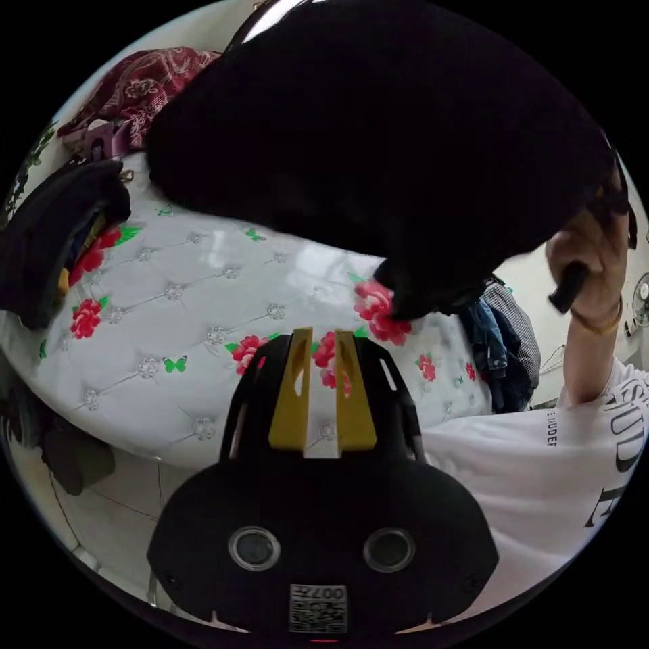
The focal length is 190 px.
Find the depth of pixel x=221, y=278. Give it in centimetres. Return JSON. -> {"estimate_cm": 37}
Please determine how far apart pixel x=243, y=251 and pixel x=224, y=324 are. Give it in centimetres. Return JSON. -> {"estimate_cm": 20}
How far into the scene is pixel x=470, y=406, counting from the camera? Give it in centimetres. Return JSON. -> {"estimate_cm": 61}
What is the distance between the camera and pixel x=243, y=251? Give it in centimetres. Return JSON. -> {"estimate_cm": 42}
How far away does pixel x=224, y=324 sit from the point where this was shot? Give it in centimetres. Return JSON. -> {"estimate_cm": 34}
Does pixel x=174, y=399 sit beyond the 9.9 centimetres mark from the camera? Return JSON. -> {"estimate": true}
